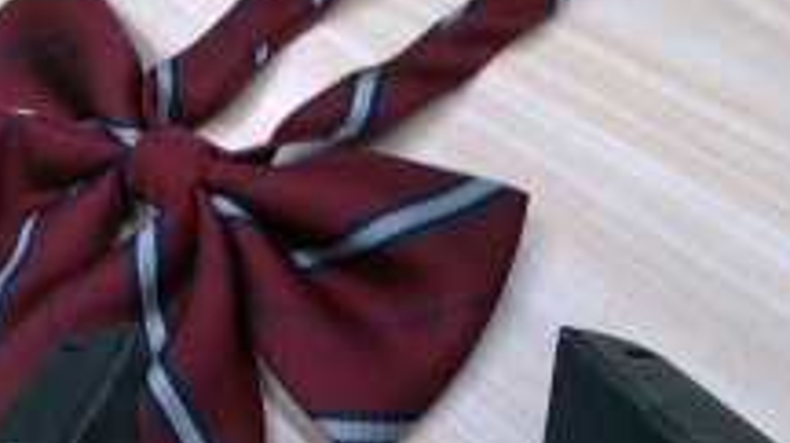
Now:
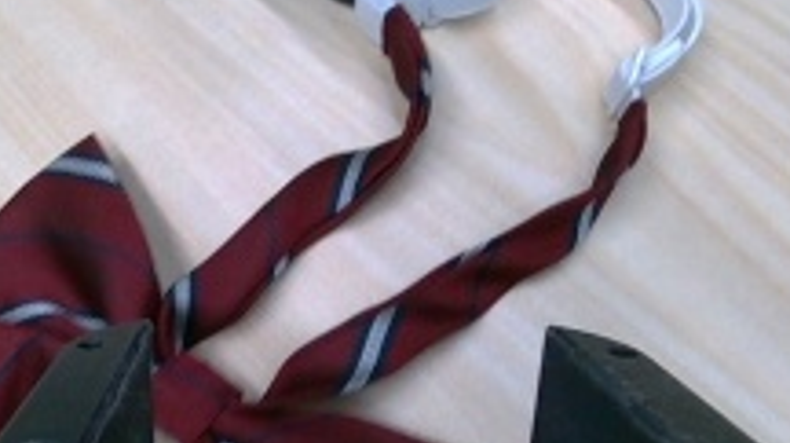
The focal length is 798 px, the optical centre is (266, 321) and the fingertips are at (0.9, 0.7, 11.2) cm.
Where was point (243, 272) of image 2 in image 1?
[223, 58]
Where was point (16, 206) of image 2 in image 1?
out of view
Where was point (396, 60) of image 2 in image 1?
out of view
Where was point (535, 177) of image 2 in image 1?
out of view
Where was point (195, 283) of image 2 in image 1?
[176, 70]
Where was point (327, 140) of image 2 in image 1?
out of view
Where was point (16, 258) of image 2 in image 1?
out of view
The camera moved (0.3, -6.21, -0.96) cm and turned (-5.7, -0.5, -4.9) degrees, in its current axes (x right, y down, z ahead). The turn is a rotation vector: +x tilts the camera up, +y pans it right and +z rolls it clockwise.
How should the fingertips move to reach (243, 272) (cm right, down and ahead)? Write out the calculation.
Match in image 1: (223, 58)
Lens distortion: small
Without the rotation = (223, 58) rotated by (5.7, 0.5, 4.9) degrees = (255, -36)
Disparity in y = -36 - 272 = -308 px
Pixels from centre = -36 - 321 = -357 px
Depth = (focal length * move down - pixels from centre * move ahead) / disparity = (798 * (-6.21) - (-357) * (-0.96)) / (-308) = (-4955.58 - 342.72) / (-308) = -5298.3 / (-308) = 17.2 cm
Right of the camera = (x - centre x) * depth / focal length = (243 - 266) * 17.2 / 798 = -0.5 cm
Down from the camera = (y - centre y) * depth / focal length = (272 - 321) * 17.2 / 798 = -1.1 cm
Offset = (right, down, depth) - fingertips = (-0.5, -1.1, 17.2) - (0.9, 0.7, 11.2) = (-1.4, -1.8, 6.0) cm
Is that point where the fingertips would close? no
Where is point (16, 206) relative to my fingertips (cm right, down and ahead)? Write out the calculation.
Match in image 1: out of view, so can't triangulate
Depth by eye ≈ 18.0 cm
Right of the camera = (x - centre x) * depth / focal length = (16 - 266) * 18.0 / 798 = -5.6 cm
Down from the camera = (y - centre y) * depth / focal length = (206 - 321) * 18.0 / 798 = -2.6 cm
Offset = (right, down, depth) - fingertips = (-5.6, -2.6, 18.0) - (0.9, 0.7, 11.2) = (-6.5, -3.3, 6.8) cm
Is that point where the fingertips would close? no
